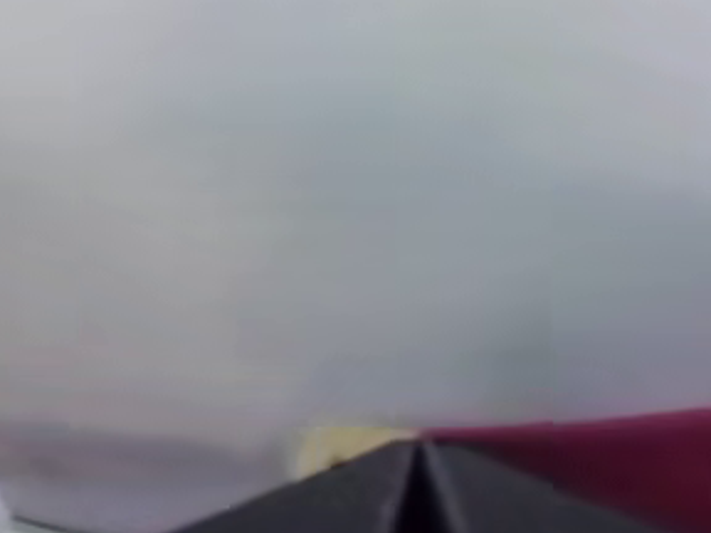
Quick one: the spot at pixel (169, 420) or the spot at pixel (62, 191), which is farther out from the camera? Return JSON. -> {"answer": "spot at pixel (169, 420)"}
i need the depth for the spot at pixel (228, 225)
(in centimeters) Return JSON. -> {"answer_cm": 50.3}
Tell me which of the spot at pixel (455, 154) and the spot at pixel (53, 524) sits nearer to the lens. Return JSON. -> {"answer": "spot at pixel (455, 154)"}
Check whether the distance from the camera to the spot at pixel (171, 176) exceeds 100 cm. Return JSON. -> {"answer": false}
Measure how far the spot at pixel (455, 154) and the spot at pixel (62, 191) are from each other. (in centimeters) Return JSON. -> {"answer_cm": 24.0}
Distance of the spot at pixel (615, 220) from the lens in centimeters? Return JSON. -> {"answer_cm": 45.9}
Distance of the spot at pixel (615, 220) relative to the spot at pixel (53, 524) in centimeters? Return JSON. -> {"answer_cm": 66.3}
